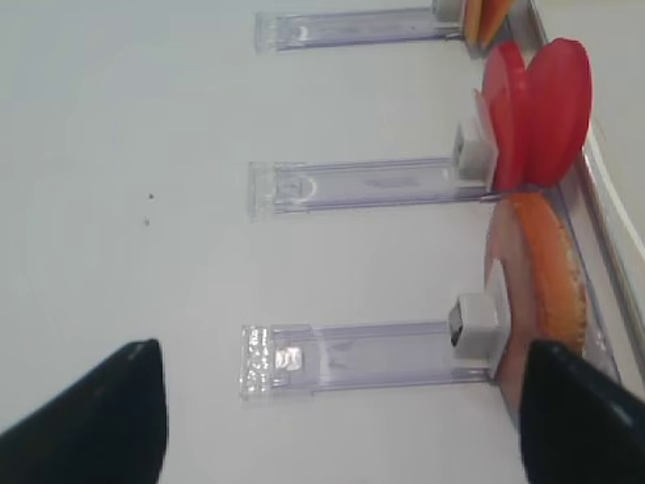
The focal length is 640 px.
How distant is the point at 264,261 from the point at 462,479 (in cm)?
15.7

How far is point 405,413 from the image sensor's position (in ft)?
1.053

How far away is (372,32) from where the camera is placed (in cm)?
48.1

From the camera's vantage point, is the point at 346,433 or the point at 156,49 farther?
the point at 156,49

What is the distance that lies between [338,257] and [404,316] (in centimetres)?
5.2

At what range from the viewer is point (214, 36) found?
1.609 feet

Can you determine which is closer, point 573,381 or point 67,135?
point 573,381

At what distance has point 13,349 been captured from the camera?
35.4cm

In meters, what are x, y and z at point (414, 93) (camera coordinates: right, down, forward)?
(0.064, -0.103, 0.442)

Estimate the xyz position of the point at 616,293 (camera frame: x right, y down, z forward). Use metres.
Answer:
(0.160, 0.028, 0.350)

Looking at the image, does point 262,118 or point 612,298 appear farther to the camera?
point 262,118

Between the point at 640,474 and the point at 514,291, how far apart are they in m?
0.203

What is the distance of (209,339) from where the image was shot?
0.350 metres

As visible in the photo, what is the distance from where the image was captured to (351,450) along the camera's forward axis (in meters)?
0.313

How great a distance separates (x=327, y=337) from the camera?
34.5 centimetres

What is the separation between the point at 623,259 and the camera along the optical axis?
1.176 feet

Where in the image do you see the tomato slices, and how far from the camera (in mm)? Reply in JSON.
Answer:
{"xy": [540, 108], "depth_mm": 336}

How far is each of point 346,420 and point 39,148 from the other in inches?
10.80
